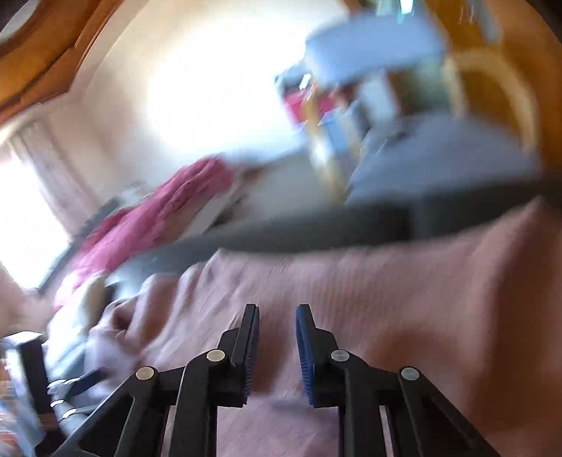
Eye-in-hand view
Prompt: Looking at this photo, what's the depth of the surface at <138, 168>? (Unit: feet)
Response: That's 9.7 feet.

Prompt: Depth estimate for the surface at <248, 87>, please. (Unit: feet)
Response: The surface at <248, 87> sits about 6.8 feet away.

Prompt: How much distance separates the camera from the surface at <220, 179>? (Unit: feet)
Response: The camera is 6.3 feet from the surface at <220, 179>.

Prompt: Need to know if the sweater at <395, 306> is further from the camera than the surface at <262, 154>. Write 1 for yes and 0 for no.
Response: 0

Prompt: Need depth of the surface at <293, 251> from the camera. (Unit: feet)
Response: Maybe 0.9 feet.

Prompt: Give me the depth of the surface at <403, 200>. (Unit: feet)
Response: Around 0.8 feet.

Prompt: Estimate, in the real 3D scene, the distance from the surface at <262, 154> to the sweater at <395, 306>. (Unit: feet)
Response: About 8.5 feet, straight-line.

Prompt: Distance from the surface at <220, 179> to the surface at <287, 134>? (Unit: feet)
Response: Just about 3.0 feet.

